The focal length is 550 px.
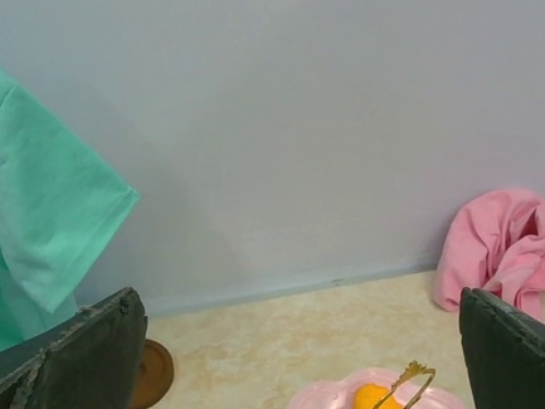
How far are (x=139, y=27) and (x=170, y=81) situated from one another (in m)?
0.066

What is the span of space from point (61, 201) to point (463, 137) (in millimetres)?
547

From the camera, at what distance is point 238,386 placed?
25.63 inches

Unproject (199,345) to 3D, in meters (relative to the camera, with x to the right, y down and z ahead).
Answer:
(-0.095, 0.184, 0.707)

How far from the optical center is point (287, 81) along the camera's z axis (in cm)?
66.1

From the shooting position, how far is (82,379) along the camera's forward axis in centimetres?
10.7

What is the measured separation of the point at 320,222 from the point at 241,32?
0.290 metres

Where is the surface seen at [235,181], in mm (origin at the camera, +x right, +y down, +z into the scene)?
(-47, -29, 716)

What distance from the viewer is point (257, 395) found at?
0.641 metres

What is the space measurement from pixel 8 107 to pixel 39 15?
0.707 ft

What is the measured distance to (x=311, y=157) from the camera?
0.722m

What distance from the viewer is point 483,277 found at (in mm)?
759

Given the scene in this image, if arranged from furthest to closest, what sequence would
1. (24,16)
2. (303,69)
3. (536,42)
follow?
(536,42), (303,69), (24,16)

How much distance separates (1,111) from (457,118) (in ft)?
1.855

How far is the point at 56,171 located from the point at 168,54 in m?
0.234

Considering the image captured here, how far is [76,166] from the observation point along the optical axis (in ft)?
1.455

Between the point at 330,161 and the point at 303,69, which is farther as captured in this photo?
the point at 330,161

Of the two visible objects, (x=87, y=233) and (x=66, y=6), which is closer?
(x=87, y=233)

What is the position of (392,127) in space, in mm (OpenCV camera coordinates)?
(160, -102, 724)

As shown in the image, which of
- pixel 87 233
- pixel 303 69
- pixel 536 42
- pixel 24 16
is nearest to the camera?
pixel 87 233

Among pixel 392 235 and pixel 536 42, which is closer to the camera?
pixel 536 42

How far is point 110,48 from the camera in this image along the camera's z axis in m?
0.599

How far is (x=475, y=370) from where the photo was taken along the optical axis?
131mm
